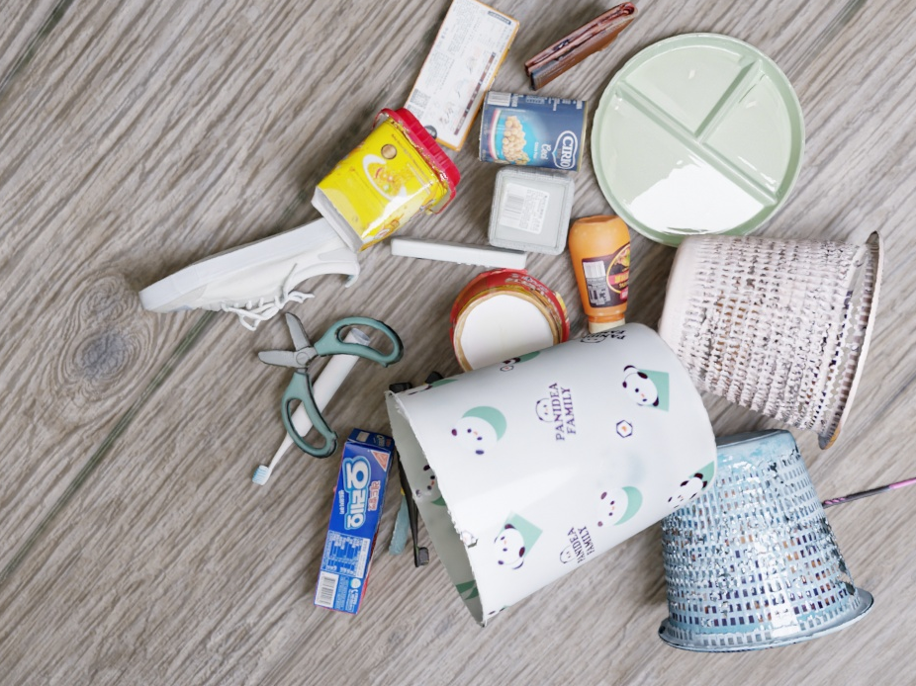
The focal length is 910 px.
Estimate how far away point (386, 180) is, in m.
0.893
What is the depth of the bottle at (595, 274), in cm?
100.3
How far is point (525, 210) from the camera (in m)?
0.918
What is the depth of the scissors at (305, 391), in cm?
102.3
